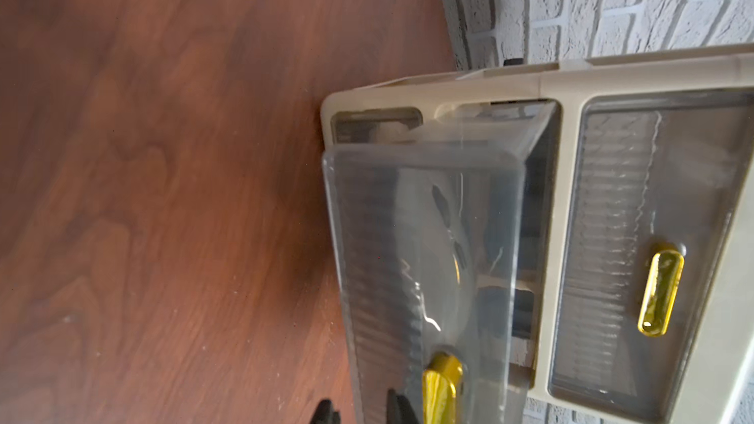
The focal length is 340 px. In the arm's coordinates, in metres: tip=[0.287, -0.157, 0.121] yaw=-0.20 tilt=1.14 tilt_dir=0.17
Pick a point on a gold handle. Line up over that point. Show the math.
Gold handle: pixel (666, 261)
Where the gripper would land: (135, 326)
Offset right in the image ≈ 0.148 m
Offset up in the image ≈ 0.015 m
Image right, in the arm's axes = (cos(yaw), sin(yaw)) = (cos(-0.20), sin(-0.20)) = (0.980, -0.199)
Image up, in the arm's axes = (-sin(yaw), cos(yaw)) = (0.199, 0.980)
Move = offset right * image right + offset up * image up = 0.148 * (0.980, -0.199) + 0.015 * (0.199, 0.980) = (0.148, -0.015) m
Target = tip + move = (0.287, -0.157) + (0.148, -0.015) = (0.435, -0.172) m
Length of the move = sqrt(0.148^2 + (-0.015)^2) = 0.149 m
Lined up to begin with (within 0.02 m)? 0.149 >= 0.02, so no
